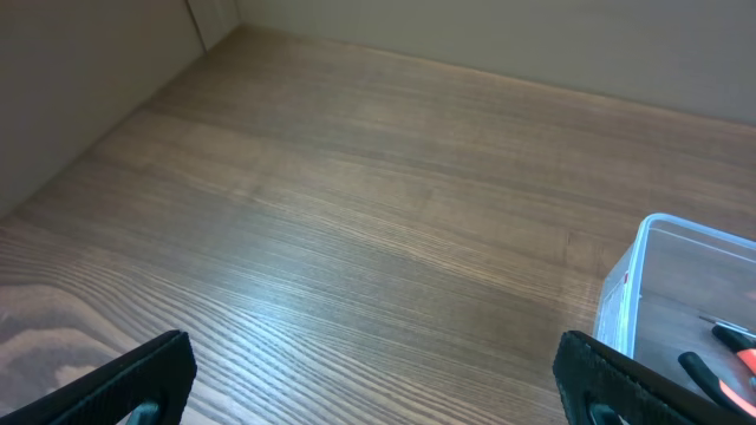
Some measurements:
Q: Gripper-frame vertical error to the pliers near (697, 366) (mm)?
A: down 187
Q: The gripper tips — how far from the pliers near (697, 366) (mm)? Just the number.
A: 368
